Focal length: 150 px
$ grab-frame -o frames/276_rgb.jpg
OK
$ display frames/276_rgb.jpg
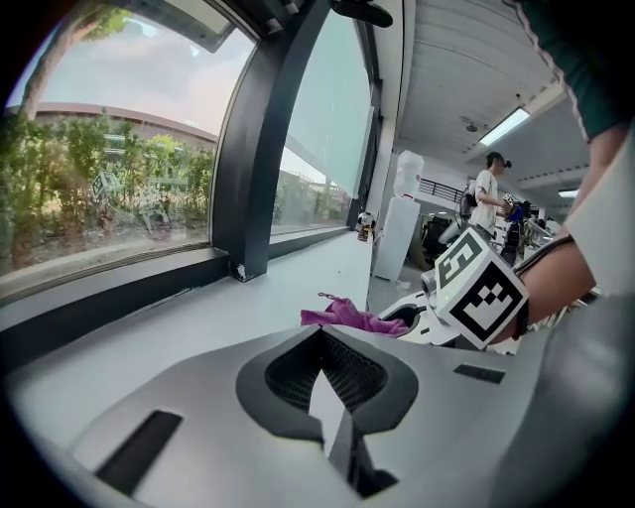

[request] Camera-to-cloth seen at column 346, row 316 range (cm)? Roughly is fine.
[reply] 18 centimeters
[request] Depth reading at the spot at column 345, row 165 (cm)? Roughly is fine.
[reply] 113 centimeters
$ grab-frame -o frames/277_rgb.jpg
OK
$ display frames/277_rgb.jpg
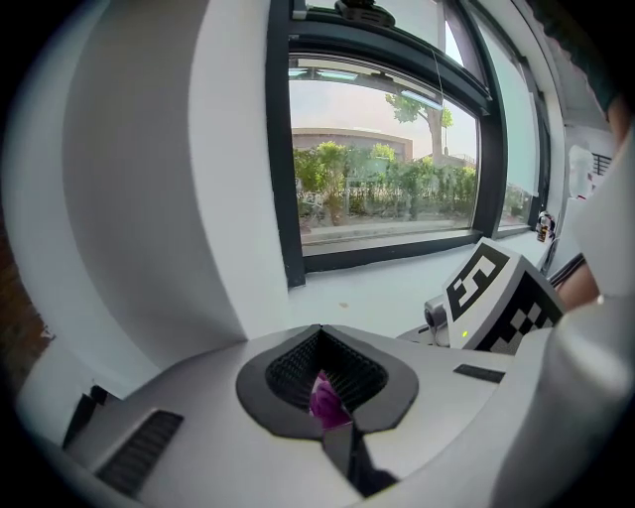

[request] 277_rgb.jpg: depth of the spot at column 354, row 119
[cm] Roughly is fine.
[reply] 35 centimeters
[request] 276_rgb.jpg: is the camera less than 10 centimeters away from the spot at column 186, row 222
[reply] nope
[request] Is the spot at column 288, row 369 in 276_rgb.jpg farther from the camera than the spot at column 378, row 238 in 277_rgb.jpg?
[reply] nope
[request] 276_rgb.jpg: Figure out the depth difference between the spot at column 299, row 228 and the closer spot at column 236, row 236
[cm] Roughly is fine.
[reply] 47 centimeters
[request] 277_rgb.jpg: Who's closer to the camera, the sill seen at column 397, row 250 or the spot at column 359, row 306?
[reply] the spot at column 359, row 306
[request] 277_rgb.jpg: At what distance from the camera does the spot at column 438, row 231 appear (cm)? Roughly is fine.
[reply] 52 centimeters
